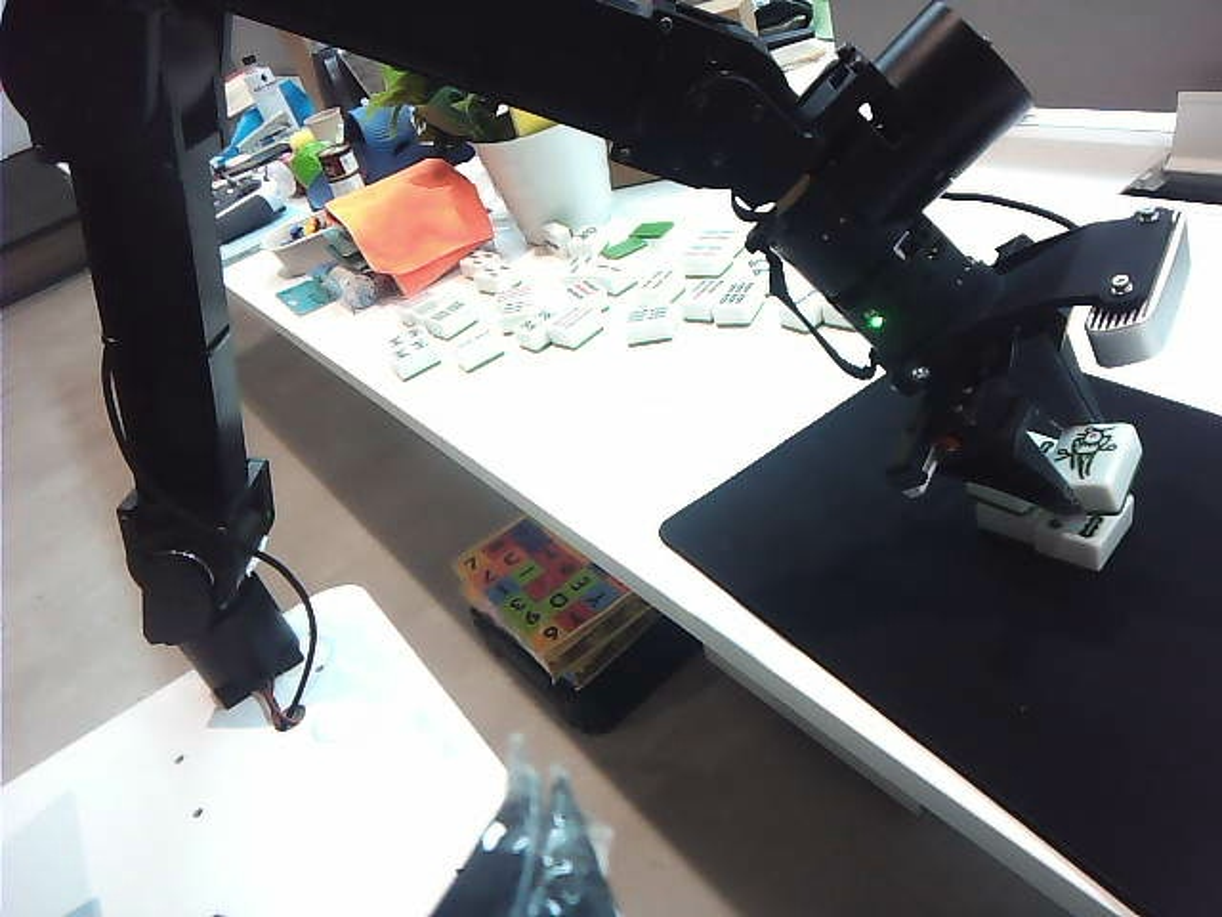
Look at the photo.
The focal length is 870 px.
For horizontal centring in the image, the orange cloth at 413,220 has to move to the right.
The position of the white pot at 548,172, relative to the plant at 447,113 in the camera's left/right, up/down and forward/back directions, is 109 mm right, 56 mm down and 26 mm forward.
